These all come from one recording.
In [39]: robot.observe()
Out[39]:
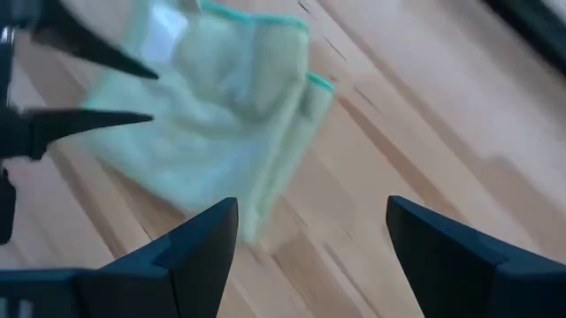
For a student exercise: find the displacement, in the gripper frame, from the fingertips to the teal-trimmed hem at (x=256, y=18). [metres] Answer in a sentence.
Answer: To touch the teal-trimmed hem at (x=256, y=18), the robot must shift its gripper 0.038m left, 0.086m up and 0.197m forward.
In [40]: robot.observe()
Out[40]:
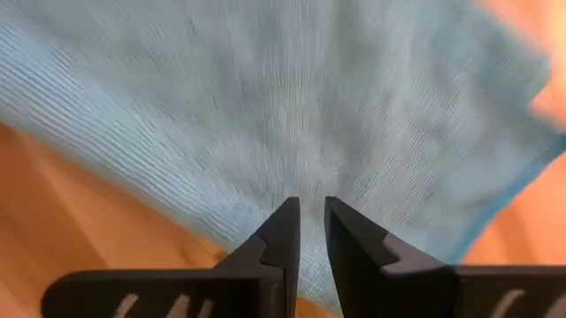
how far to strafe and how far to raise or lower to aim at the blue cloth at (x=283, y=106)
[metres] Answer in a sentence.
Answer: In the wrist camera view, aligning the jaws with the blue cloth at (x=283, y=106) takes a move of 0.012m left and 0.033m up.
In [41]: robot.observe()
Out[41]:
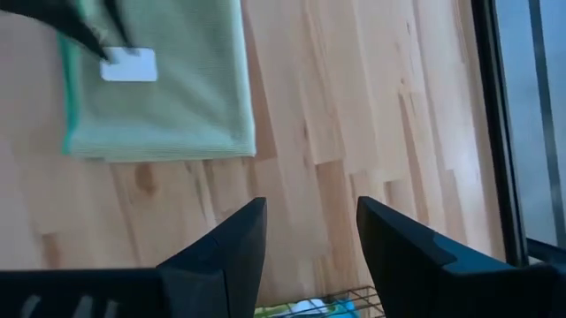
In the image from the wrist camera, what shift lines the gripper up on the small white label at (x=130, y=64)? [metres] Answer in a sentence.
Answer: The planar move that aligns the end effector with the small white label at (x=130, y=64) is 0.178m left and 0.044m up.
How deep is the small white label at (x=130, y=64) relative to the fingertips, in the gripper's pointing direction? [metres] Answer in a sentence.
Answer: Moving straight along its axis, the tool tip reaches the level of the small white label at (x=130, y=64) after 0.227m.
